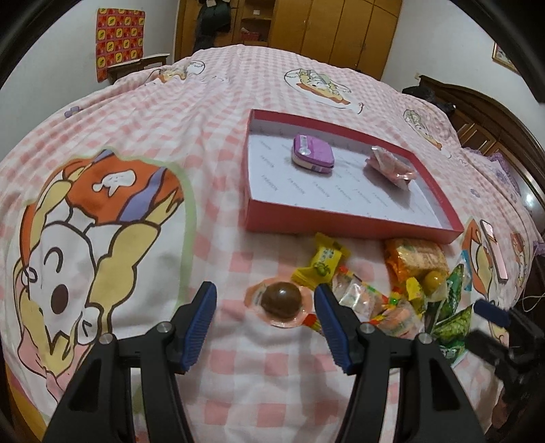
Point to the brown jelly cup, then give the depth in m.
282,299, 0.129 meters
Tell me how far into the scene the red tray at pixel 341,223 sits, measured from the camera. Measure in m.
0.152
From where this photo was taken, how far away is the surface at 137,99, in m?
0.301
Point to a pink wrapped snack, then give the depth in m.
392,169, 0.213 meters
